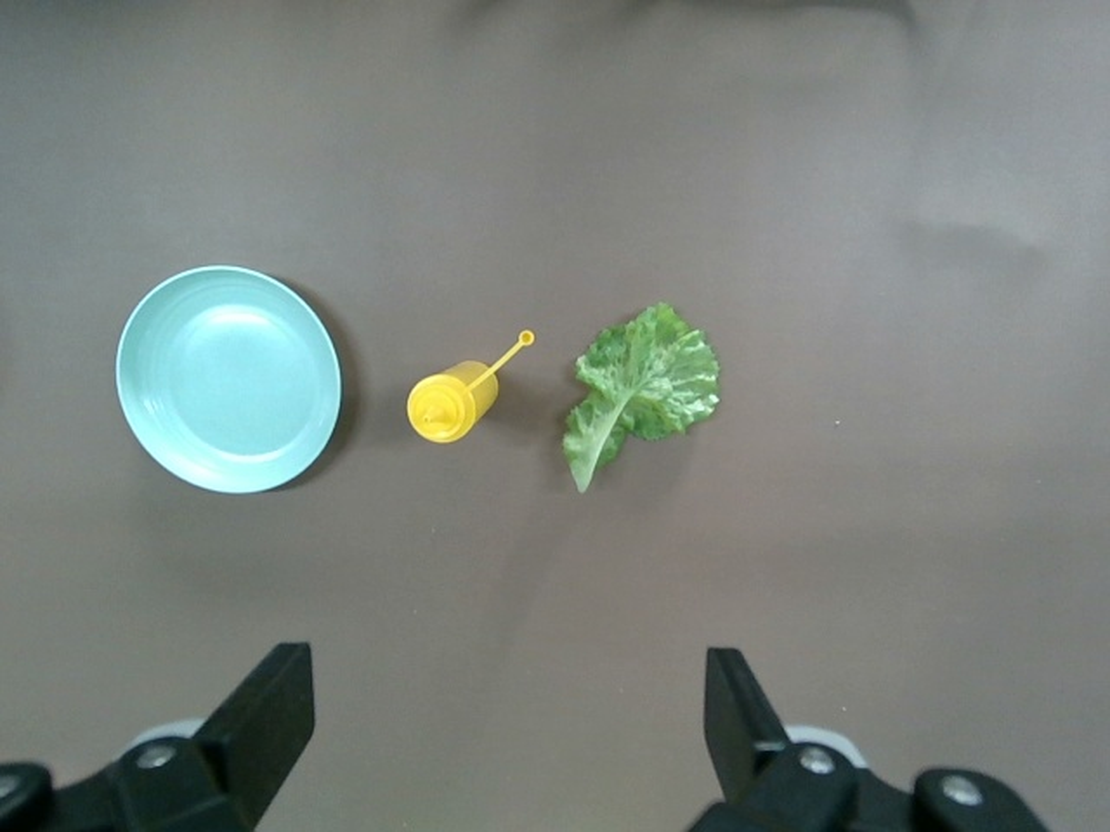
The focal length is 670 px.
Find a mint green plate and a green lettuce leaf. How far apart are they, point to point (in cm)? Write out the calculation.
Mint green plate: at (229, 385), depth ≈ 60.2 cm
Green lettuce leaf: at (649, 368), depth ≈ 58.3 cm
Difference across the image ≈ 37.5 cm
Depth difference = 60.2 - 58.3 = 1.9 cm
Distance = √(difference across the image² + depth difference²) = √(37.5² + 1.9²) = 37.5 cm
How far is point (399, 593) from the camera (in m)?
0.635
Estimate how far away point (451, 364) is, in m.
0.601
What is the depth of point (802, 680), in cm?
64.0
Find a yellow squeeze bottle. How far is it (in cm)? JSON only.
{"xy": [448, 399], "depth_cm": 45.1}
